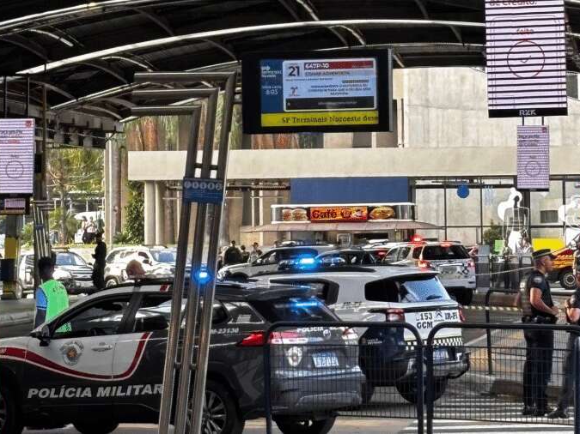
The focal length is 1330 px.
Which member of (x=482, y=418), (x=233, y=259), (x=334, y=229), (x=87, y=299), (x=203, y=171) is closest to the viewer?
(x=203, y=171)

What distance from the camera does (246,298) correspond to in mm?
12452

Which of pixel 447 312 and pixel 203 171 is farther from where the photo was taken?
pixel 447 312

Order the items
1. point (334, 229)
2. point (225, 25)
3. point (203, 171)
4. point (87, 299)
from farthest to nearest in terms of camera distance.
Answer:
point (334, 229) > point (225, 25) > point (87, 299) > point (203, 171)

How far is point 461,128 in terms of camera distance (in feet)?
243

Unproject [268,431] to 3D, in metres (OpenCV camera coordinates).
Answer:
(-0.18, 1.76, 10.93)

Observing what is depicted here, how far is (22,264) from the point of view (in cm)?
4787

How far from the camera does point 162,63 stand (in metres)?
31.0

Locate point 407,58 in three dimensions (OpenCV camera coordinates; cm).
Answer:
(286, -385, 3239)

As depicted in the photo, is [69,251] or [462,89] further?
[462,89]

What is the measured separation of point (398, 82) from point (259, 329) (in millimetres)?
60089

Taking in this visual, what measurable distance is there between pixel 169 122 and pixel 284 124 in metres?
63.1

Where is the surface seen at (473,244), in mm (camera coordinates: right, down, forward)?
(9392, 1389, 68471)

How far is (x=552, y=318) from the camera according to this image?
15300 mm

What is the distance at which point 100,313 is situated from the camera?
12.6 metres

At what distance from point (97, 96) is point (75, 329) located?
2208cm

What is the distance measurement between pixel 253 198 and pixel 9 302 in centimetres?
3998

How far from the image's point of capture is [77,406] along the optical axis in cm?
1234

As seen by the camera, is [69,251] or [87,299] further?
[69,251]

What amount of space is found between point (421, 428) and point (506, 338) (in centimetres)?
118

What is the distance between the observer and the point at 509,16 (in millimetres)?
18214

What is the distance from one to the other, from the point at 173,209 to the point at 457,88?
17.1m

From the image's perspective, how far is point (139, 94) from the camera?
9.35 metres
